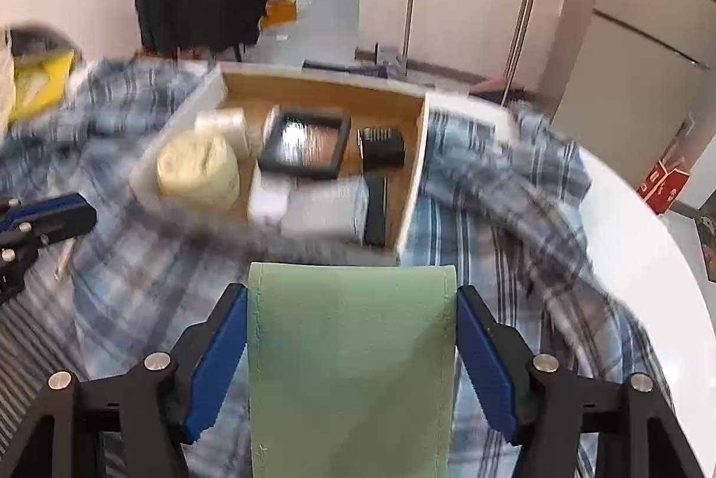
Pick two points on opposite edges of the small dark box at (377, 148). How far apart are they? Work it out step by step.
Real span ≈ 4.0 cm
Edge pixels: (360, 150), (404, 146)
Span in the image = √((404 - 360)² + (150 - 146)²) = 44 px
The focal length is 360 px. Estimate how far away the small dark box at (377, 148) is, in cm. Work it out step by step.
Distance = focal length × real span / span in the image = 360 × 4.0 / 44 = 32.7 cm
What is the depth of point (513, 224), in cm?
25.8
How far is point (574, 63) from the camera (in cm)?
99.5
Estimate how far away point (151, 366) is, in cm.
7.0
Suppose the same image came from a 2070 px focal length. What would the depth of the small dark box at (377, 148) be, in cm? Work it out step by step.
Distance = focal length × real span / span in the image = 2070 × 4.0 / 44 = 188.2 cm
